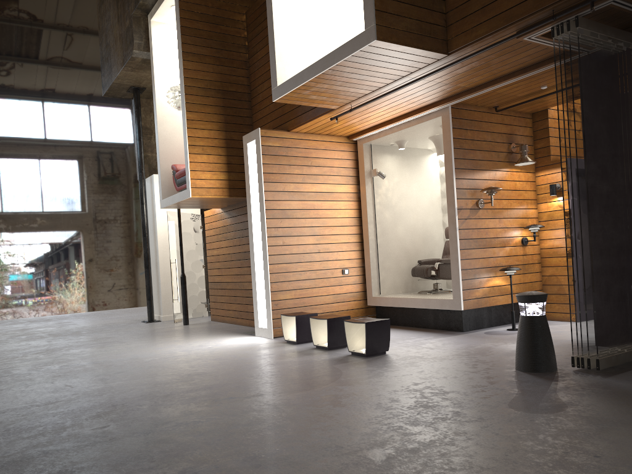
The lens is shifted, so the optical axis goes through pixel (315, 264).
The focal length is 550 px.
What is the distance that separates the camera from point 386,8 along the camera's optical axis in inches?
199

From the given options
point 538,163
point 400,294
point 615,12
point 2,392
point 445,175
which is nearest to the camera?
point 615,12

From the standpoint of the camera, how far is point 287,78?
662cm

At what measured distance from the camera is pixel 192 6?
872 cm

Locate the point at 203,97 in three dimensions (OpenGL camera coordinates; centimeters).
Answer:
(-180, 267, -877)

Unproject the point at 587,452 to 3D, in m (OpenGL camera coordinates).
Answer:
(1.42, -0.98, -2.86)

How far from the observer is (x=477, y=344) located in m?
6.41

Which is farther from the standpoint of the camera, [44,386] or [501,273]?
[501,273]

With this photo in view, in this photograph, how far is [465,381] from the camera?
4.60 m

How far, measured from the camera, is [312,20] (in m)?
6.84

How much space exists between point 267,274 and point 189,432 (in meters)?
4.46

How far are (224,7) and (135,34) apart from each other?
6.51ft

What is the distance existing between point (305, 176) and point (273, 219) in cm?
89

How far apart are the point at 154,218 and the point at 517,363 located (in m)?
9.10

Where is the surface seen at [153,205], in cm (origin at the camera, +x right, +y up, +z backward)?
(-356, 130, -1200)

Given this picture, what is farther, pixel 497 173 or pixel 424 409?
pixel 497 173

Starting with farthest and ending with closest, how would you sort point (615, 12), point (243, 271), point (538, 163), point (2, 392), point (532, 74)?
point (243, 271) → point (538, 163) → point (532, 74) → point (2, 392) → point (615, 12)

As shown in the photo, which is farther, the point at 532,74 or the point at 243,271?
the point at 243,271

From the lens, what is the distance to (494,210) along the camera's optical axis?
7.59 meters

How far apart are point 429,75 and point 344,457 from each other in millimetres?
4303

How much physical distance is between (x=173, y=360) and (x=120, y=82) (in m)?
7.30

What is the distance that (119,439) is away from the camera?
11.8ft

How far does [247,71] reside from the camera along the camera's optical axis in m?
9.20
